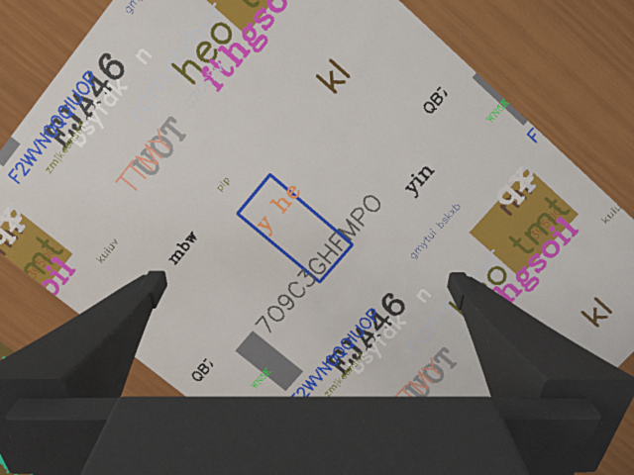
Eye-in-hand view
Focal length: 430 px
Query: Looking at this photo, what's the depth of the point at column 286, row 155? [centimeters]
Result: About 20.3 centimeters.
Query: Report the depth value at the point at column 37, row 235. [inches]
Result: About 8.2 inches from the camera.
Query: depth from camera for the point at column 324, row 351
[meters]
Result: 0.217 meters or so.
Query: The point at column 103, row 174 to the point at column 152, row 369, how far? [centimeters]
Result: Just about 9.8 centimeters.
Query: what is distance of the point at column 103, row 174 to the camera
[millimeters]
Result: It's 204 millimeters away.
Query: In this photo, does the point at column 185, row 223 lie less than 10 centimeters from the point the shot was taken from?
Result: nope
